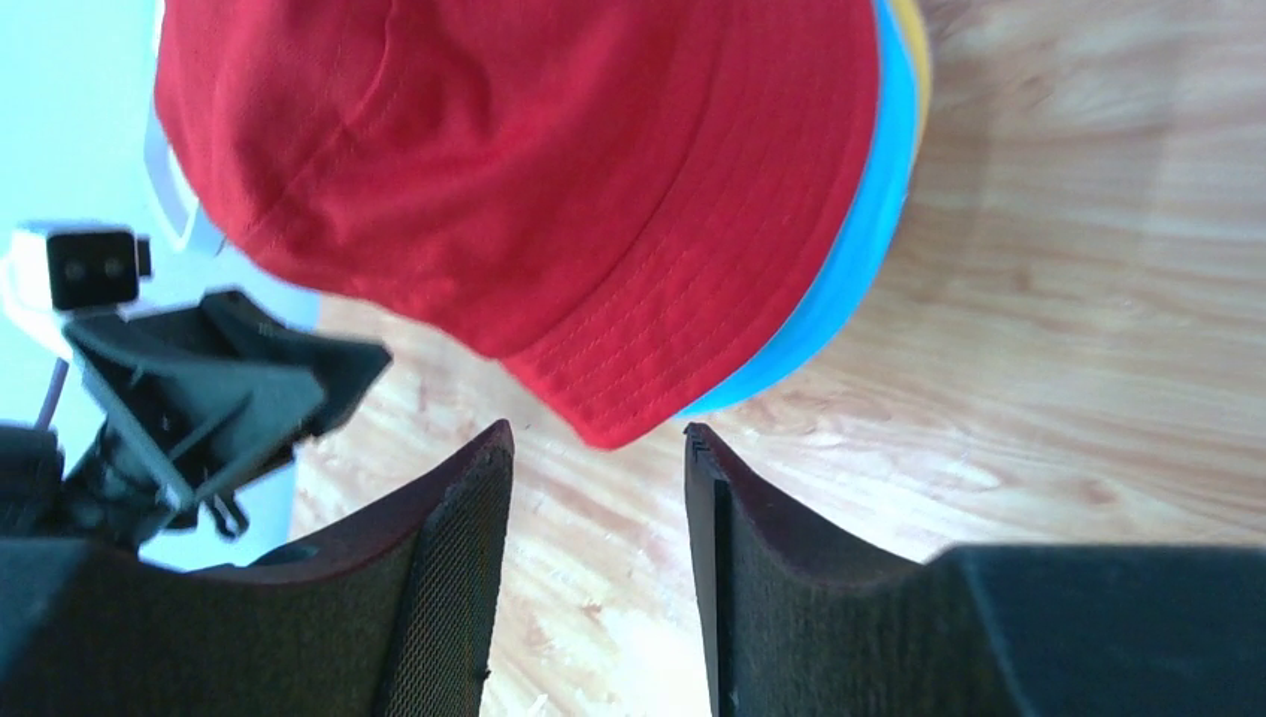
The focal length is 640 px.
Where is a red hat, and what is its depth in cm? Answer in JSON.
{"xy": [556, 172], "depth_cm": 15.6}
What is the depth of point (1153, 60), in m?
0.228
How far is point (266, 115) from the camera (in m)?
0.140
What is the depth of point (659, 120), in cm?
16.1
